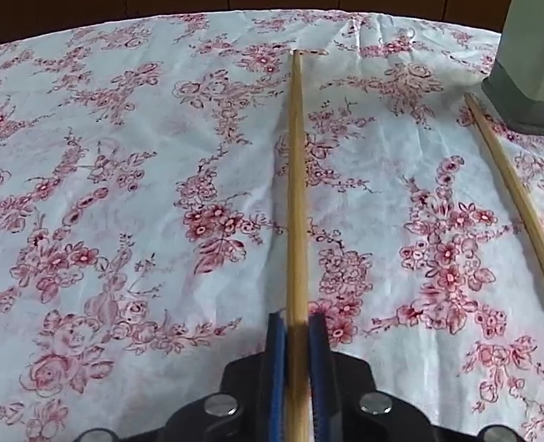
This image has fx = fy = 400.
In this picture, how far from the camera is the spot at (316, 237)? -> Approx. 0.157 meters
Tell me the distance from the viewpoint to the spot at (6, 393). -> Approx. 0.114 meters
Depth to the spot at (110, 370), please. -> Approx. 0.122 meters
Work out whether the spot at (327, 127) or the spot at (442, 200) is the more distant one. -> The spot at (327, 127)
